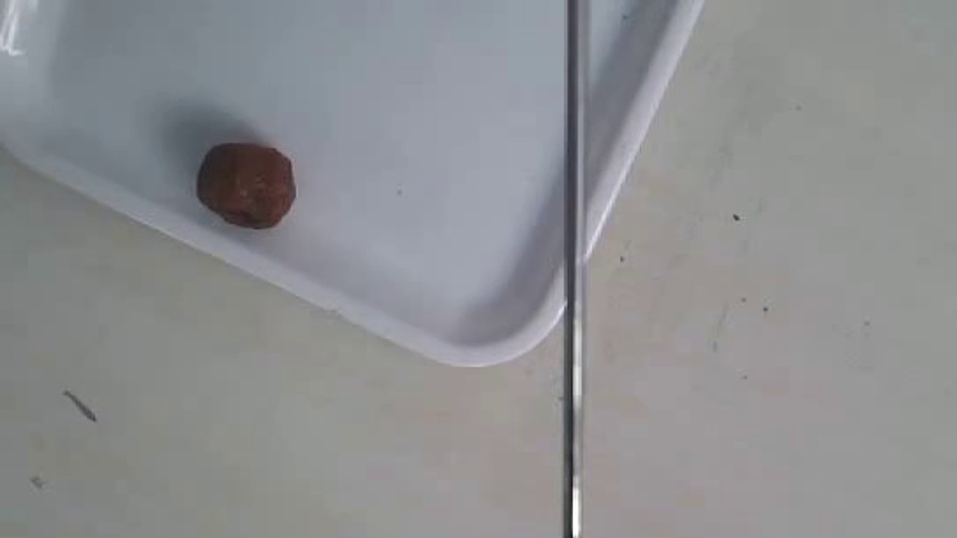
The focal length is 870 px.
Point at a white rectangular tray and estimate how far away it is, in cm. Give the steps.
Pixel: (413, 110)
Edge pixels: (62, 182), (561, 182)
Apparent size = 561 - 62 = 499 px
Actual size: about 15.3 cm
Distance from the camera = focal length * actual size / apparent size = 870 * 15.3 / 499 = 26.7 cm
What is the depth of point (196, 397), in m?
0.280
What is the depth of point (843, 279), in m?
0.244
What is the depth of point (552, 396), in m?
0.262
